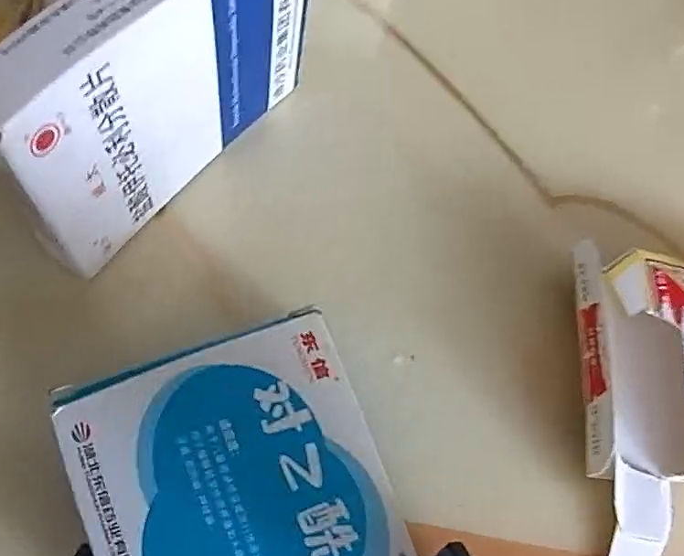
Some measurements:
**When you look at this picture and think about how far things are from the camera, which would you say is nearer, the point at <336, 8> or the point at <561, 357>?**
Looking at the point at <336, 8> and the point at <561, 357>, what sits nearer the lens is the point at <561, 357>.

**If you stretched a string from the point at <336, 8> straight to the point at <657, 544>, how long would it be?**
The distance separating the point at <336, 8> and the point at <657, 544> is roughly 195mm.

**Camera distance of the point at <18, 401>?**
The picture puts the point at <18, 401> at a depth of 117mm.

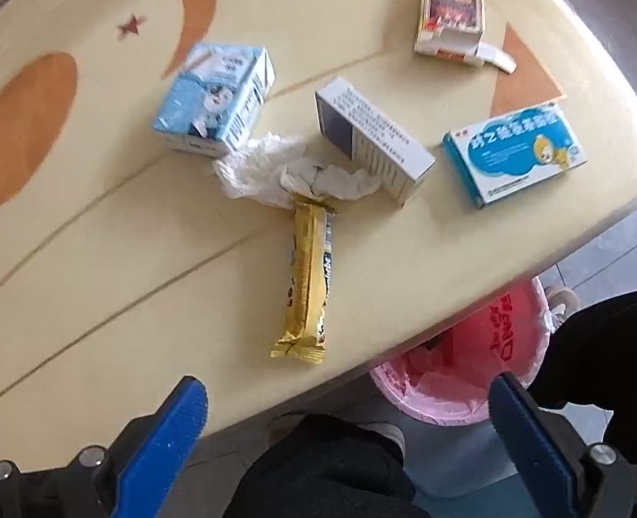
**If you stretched a string from the point at <295, 288> straight to the point at <629, 318>, how long would it be?**
The distance separating the point at <295, 288> and the point at <629, 318> is roughly 459mm.

**Camera distance of the point at <307, 186>?**
The picture puts the point at <307, 186> at a depth of 245mm.

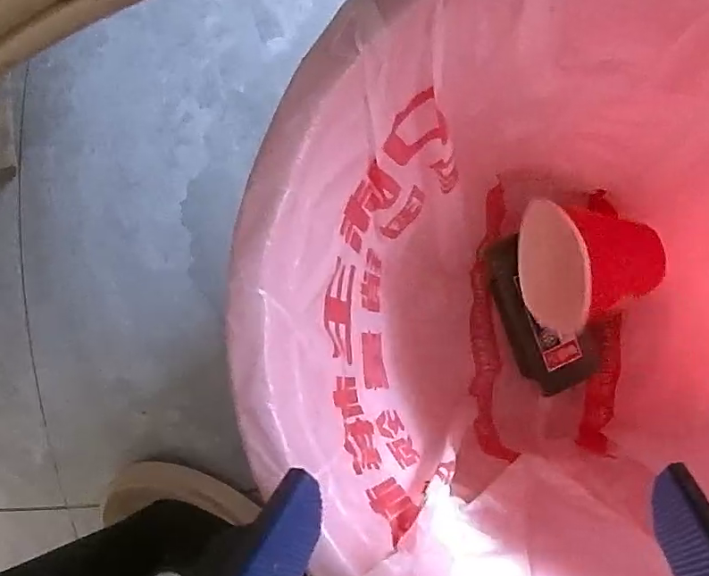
**If you stretched a string from the point at <614, 359> straight to the point at <473, 446>, how long would it be?**
The distance separating the point at <614, 359> and the point at <473, 446> is roughly 145mm.

**Camera distance of the point at <335, 423>?**
The picture puts the point at <335, 423> at a depth of 164mm.

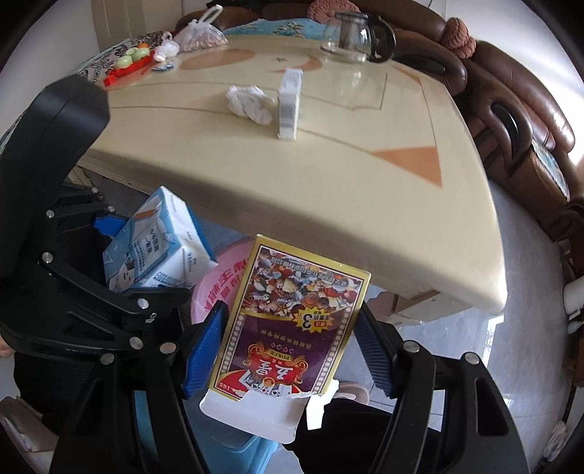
**If you stretched a string from the point at <164, 204> straight to the point at <341, 416>, how long would it be?**
The distance separating the point at <164, 204> and the point at <341, 416> is roughly 355mm.

**Camera distance of the point at <162, 95>?**
The picture puts the point at <162, 95> at a depth of 301mm.

